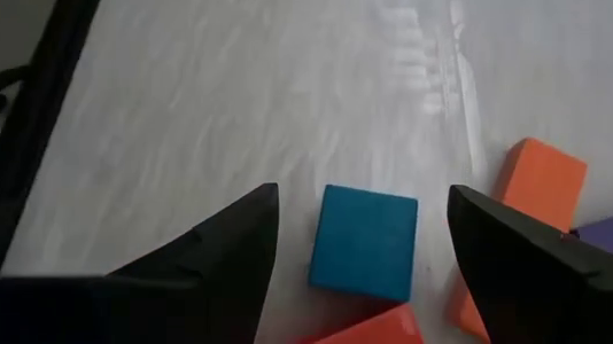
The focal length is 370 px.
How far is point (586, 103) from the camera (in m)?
0.16
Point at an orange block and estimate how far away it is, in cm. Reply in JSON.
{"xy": [540, 184], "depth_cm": 13.2}
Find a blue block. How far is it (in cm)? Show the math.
Pixel: (366, 231)
Edge pixels: (358, 293), (376, 192)
Apparent span = √((376 − 358)² + (293 − 192)²) = 103 px
Actual span ≈ 3.0 cm
Distance = focal length × actual span ÷ apparent span = 370 × 3.0 ÷ 103 = 10.8 cm
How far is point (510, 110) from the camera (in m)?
0.16
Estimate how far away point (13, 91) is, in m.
0.15
